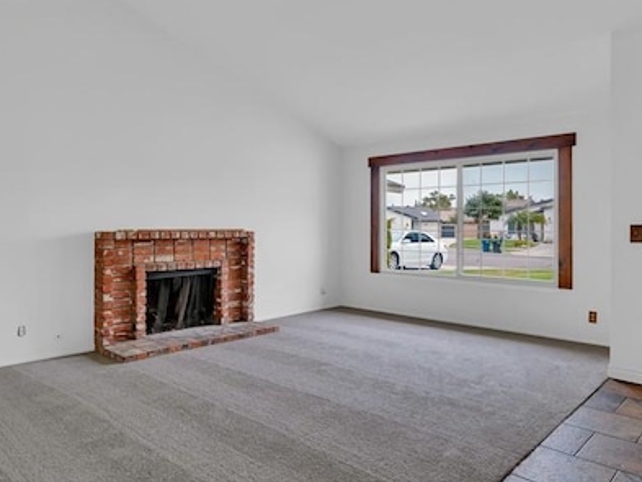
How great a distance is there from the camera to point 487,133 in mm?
5537

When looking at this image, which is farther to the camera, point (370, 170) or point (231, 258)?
point (370, 170)

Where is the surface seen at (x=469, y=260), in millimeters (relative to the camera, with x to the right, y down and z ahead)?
(1876, 240, 5854)

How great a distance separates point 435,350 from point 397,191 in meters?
2.73

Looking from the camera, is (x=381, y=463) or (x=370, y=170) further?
(x=370, y=170)

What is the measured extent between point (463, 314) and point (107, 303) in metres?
3.97

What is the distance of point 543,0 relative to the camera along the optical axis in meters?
3.37

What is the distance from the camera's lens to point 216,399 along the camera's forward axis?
336 centimetres

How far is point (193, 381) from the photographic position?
3.75 m

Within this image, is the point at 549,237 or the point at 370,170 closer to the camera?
the point at 549,237

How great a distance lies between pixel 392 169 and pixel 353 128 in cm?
83

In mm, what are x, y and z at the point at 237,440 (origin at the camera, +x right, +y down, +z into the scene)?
(-460, 1114, 2720)

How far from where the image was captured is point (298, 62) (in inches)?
200

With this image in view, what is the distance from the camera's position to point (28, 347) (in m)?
4.33

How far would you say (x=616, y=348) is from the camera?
3.66 meters

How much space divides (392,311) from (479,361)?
239 cm

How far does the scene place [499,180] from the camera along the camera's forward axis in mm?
5558

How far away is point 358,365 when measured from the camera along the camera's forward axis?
4.11 m

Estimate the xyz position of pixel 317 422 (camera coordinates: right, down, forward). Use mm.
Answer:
(-13, 1107, 2944)

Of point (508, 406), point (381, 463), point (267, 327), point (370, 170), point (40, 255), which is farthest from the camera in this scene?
point (370, 170)

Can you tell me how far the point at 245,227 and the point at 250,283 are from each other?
71cm

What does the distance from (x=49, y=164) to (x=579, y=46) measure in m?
4.77

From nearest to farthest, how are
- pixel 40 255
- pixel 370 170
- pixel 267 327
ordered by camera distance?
pixel 40 255, pixel 267 327, pixel 370 170
